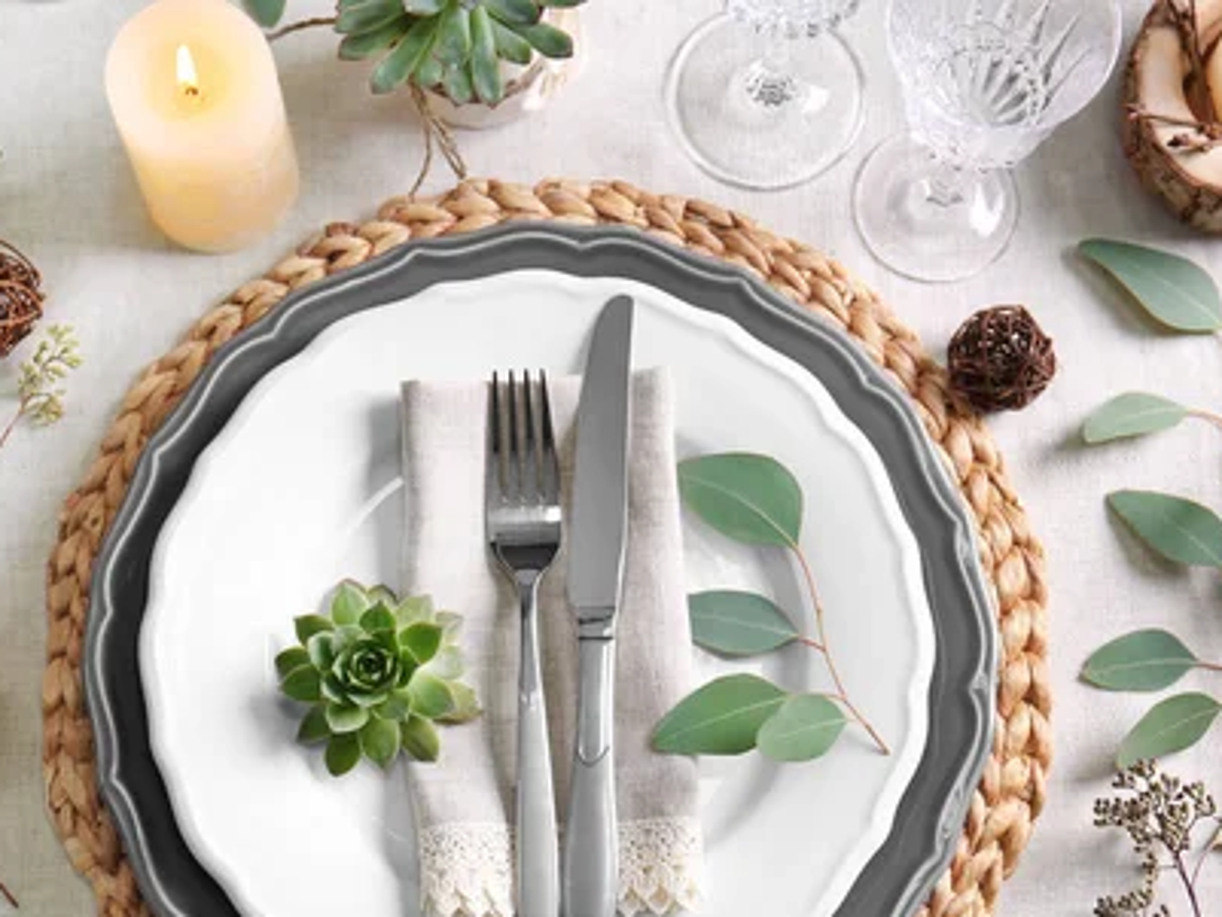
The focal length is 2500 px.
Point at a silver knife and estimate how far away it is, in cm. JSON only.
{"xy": [598, 626], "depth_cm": 86.4}
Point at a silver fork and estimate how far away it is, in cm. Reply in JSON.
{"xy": [528, 562], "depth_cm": 88.3}
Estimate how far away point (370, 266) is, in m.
0.923
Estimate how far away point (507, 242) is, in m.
0.928
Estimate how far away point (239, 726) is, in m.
0.872
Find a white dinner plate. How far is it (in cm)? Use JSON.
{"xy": [361, 821], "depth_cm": 87.8}
